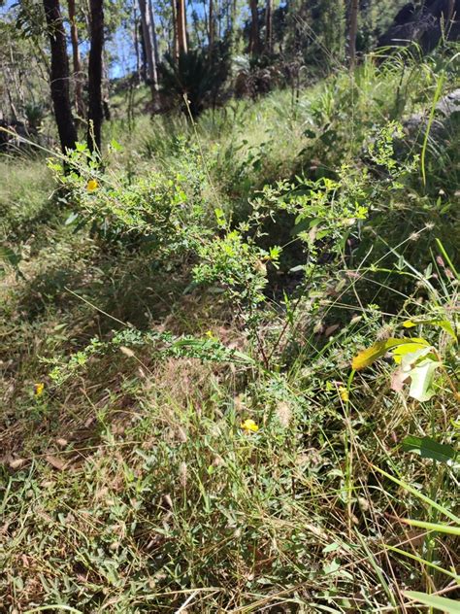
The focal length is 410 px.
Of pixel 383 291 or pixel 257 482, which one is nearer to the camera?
pixel 257 482

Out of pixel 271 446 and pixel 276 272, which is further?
pixel 276 272

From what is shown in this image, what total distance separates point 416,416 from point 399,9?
43.6 m

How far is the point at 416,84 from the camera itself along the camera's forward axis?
292 cm

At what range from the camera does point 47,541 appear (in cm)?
114

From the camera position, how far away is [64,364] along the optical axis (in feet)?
4.22

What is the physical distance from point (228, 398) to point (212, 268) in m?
0.44

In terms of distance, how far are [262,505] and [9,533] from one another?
0.76 m

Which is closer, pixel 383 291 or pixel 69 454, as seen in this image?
pixel 69 454

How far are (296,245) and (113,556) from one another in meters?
1.77

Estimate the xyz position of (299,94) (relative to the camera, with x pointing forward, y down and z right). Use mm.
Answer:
(4566, -2383, 780)

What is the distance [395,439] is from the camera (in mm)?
1145

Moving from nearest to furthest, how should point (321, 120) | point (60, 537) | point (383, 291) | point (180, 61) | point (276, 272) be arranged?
point (60, 537) → point (383, 291) → point (276, 272) → point (321, 120) → point (180, 61)

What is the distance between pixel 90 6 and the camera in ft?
11.4

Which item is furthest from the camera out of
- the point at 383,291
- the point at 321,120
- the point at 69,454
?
the point at 321,120

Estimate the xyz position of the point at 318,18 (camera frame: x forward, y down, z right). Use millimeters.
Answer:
(30250, -21418, 6610)

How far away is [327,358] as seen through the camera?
1354mm

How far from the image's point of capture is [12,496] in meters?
1.26

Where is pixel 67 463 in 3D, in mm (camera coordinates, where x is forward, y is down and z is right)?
(1312, 506, -525)

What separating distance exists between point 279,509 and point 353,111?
96.4 inches

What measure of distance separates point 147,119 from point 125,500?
7.78m

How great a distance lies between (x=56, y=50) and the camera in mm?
3236

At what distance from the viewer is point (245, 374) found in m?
1.48
